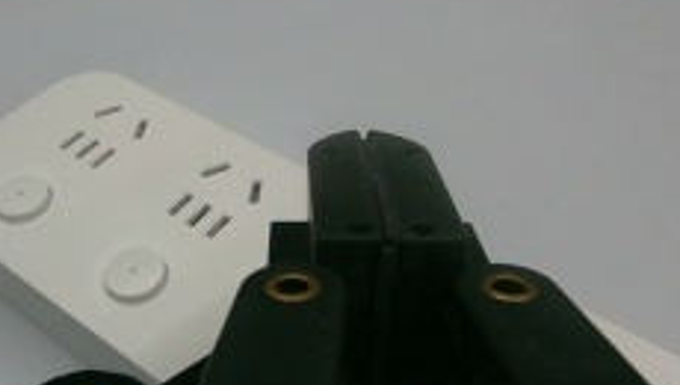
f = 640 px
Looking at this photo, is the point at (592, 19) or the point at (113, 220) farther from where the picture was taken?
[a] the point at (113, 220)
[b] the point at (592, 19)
[b]
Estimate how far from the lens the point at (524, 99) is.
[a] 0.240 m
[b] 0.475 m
[a]
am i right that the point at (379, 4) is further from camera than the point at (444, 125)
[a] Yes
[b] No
[a]
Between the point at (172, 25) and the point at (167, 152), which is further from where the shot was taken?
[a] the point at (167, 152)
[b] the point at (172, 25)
[b]
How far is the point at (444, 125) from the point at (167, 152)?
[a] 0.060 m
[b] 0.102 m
[b]
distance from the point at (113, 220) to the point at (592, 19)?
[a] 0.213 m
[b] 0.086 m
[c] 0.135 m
[a]
